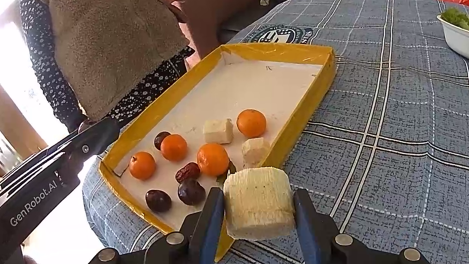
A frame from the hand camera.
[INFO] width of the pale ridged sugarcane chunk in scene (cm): 3.3
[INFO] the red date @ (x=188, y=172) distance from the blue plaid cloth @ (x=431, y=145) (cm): 27.3
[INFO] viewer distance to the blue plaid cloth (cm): 20.1
